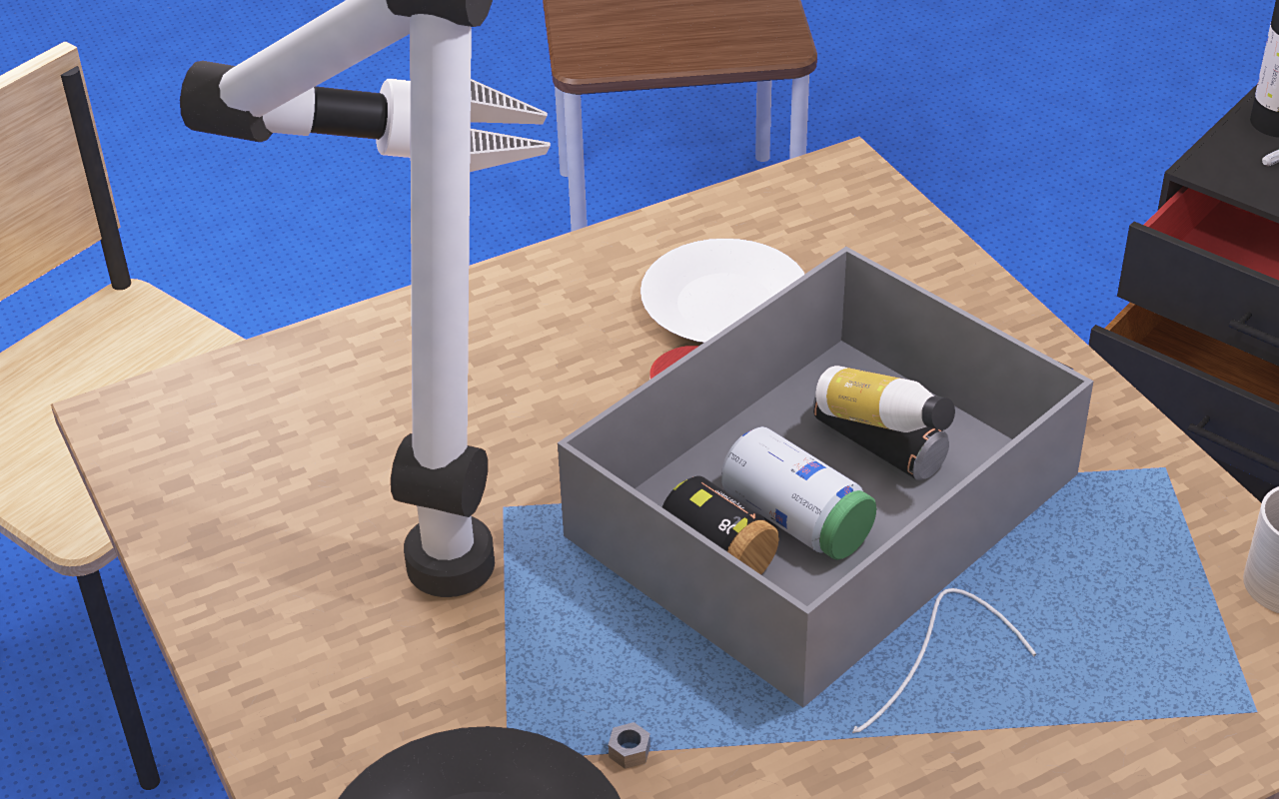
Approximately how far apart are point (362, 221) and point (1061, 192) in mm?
1317

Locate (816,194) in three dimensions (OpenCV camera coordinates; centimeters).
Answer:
(20.2, -23.4, 228.2)

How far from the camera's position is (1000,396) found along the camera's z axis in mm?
1945

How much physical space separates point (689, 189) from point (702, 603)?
6.967 ft

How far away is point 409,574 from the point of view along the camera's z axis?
183.5 centimetres

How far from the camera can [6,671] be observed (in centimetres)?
293.7

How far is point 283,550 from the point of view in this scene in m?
1.877

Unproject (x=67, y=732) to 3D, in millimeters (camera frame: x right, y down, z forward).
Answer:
(-816, 475, 2849)

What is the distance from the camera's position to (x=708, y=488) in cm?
182.9

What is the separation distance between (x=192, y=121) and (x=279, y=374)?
37.3 centimetres

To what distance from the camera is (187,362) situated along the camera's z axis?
2.085 meters

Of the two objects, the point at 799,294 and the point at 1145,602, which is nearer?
the point at 1145,602

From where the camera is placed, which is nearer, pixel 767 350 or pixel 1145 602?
pixel 1145 602

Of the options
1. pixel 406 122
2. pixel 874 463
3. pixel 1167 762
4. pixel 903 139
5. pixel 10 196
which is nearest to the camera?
pixel 1167 762

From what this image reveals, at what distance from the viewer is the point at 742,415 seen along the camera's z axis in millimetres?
1998

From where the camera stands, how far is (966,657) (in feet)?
5.775

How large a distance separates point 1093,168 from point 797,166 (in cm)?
165.6
